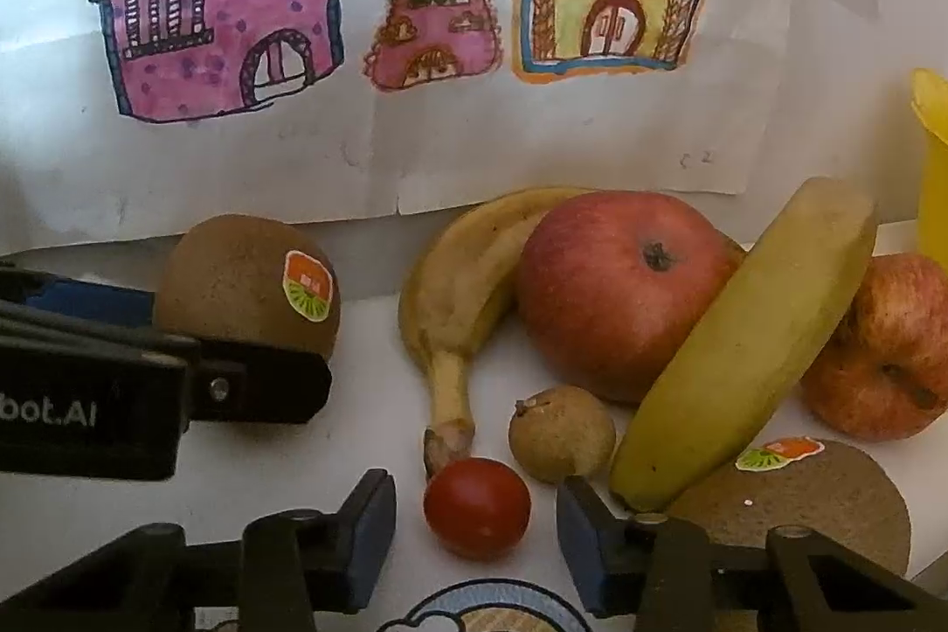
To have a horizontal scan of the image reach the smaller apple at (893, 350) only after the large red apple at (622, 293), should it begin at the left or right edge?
left
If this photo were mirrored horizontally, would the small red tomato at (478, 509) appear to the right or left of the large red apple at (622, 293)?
right
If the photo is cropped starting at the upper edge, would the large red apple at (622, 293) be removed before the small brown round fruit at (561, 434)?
yes
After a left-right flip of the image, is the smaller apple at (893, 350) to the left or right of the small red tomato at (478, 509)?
left
